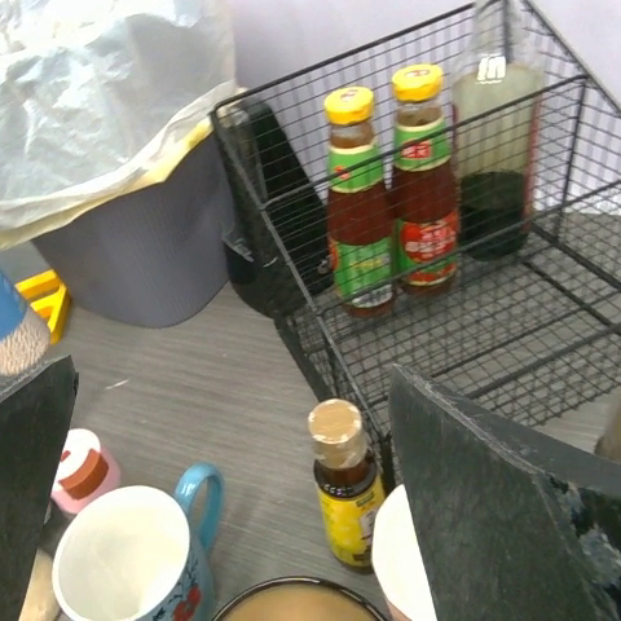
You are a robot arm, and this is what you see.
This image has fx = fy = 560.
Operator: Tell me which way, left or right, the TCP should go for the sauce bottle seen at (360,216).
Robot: right
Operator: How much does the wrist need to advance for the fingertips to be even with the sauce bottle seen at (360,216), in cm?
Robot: 23.9 centimetres
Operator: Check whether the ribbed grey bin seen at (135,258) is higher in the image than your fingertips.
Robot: yes
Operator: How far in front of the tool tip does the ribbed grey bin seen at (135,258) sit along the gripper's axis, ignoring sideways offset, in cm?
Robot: 29.8 centimetres
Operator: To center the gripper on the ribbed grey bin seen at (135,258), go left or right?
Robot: left
